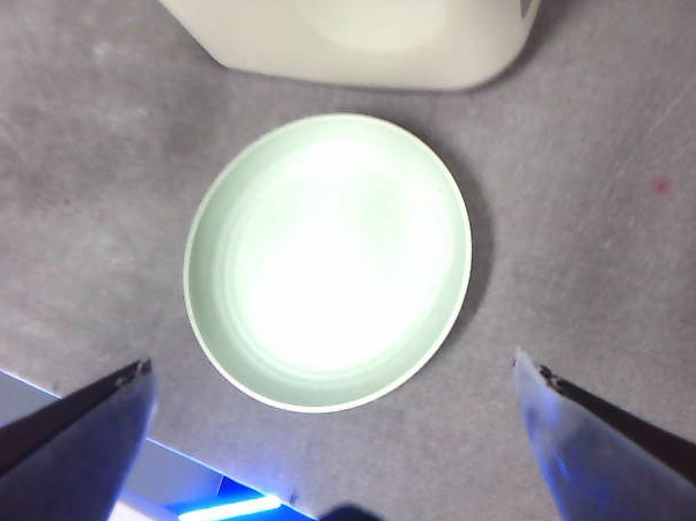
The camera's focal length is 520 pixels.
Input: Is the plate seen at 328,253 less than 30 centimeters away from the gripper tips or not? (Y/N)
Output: Y
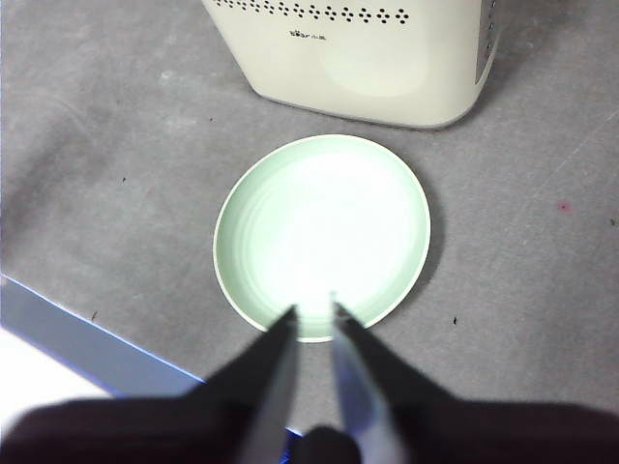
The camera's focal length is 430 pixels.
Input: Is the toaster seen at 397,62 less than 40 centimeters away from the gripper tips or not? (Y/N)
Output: Y
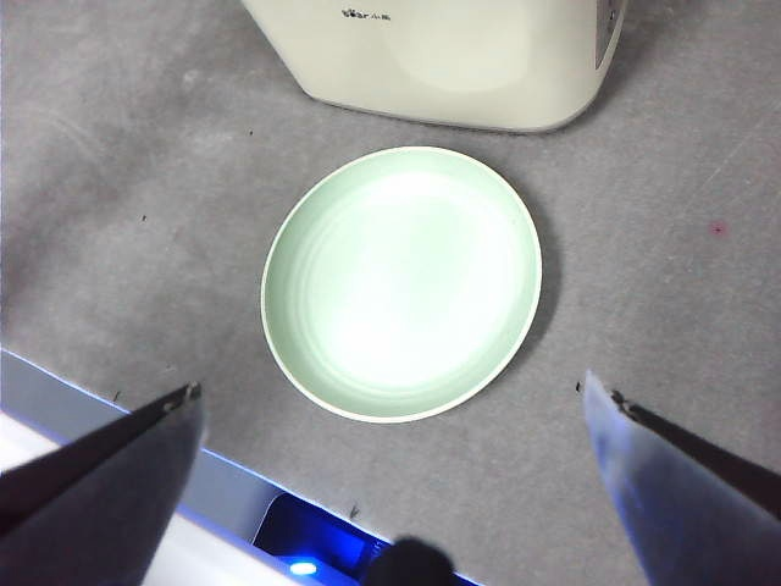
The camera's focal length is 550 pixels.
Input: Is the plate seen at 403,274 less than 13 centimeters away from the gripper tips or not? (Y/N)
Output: N
